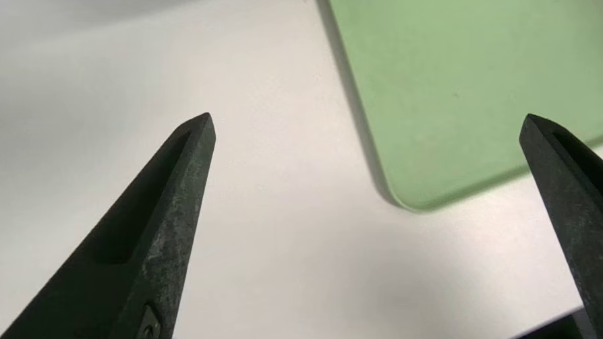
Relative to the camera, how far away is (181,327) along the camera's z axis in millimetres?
360

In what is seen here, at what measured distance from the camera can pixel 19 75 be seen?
1.097ft

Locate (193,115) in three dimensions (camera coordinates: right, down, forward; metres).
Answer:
(-0.086, -0.043, 0.351)

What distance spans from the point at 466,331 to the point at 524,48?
26.3 cm

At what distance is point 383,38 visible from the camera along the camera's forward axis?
36.5 cm

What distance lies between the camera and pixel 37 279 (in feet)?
1.130

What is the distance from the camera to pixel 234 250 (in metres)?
0.362

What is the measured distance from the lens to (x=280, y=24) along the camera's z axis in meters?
0.356

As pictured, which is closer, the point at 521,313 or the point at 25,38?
the point at 25,38

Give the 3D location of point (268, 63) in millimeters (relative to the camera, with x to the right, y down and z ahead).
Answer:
(-26, -88, 356)

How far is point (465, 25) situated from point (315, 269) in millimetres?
251

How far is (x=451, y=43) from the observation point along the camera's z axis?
37.3 centimetres

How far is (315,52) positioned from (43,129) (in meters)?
0.219

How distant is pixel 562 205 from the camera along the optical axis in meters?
0.102

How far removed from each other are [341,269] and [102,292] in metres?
0.314

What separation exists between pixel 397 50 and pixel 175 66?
185 millimetres

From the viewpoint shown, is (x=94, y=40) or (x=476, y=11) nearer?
(x=94, y=40)

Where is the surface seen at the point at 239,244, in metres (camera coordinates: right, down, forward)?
(-0.050, 0.060, 0.362)

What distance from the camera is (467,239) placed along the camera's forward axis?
38.6 cm

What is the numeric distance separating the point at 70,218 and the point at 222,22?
0.193 meters

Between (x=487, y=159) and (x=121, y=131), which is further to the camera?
(x=487, y=159)
